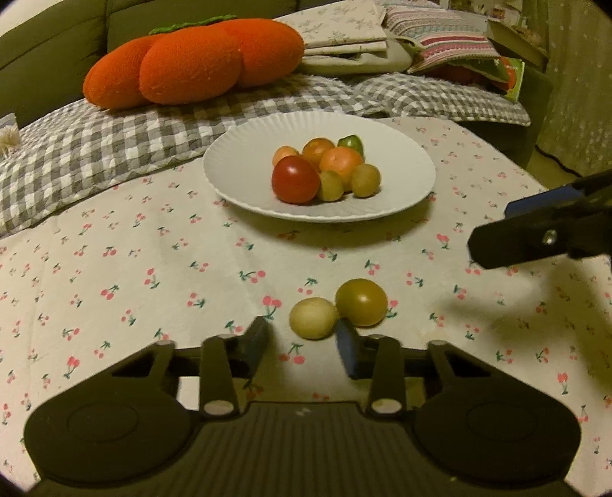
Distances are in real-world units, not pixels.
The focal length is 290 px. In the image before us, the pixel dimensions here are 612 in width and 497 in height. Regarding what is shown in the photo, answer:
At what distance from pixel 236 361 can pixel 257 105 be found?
1.121 feet

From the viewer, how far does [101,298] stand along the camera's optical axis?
176 millimetres

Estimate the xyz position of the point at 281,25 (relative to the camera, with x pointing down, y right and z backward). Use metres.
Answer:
(-0.340, -0.031, -0.314)

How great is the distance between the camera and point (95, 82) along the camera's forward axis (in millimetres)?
242

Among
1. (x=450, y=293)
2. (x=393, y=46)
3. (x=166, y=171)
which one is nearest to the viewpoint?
(x=450, y=293)

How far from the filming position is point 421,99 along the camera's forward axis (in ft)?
1.376

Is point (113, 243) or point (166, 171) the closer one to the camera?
point (113, 243)

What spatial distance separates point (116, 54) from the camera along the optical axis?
0.240m

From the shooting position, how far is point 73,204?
0.255 metres

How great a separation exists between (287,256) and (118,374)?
153 millimetres

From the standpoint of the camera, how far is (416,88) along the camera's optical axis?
0.436m

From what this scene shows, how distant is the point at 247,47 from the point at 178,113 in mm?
121

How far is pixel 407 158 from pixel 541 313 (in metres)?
0.193

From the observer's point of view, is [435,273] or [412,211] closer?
[435,273]

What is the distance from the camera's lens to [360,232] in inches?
8.85

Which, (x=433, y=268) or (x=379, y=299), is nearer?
(x=379, y=299)

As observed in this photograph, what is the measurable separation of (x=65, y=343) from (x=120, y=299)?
0.195 ft

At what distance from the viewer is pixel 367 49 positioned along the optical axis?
0.455 meters

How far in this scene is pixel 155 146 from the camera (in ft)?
0.925

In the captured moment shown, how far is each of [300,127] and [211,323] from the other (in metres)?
0.247

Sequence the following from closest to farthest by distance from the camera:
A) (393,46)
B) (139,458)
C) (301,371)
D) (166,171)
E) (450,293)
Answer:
1. (139,458)
2. (301,371)
3. (450,293)
4. (166,171)
5. (393,46)

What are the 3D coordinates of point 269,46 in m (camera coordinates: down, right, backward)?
(-0.274, -0.042, -0.294)

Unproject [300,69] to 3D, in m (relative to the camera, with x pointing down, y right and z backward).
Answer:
(-0.381, -0.005, -0.487)
